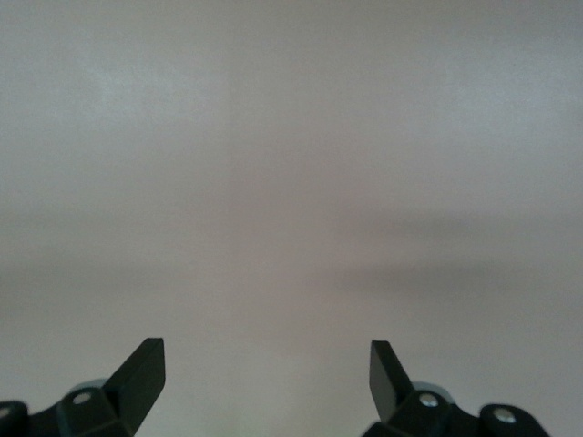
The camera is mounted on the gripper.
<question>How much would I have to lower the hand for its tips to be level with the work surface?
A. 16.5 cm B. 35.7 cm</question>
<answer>B</answer>
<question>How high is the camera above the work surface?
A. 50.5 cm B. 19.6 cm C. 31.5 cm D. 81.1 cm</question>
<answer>A</answer>
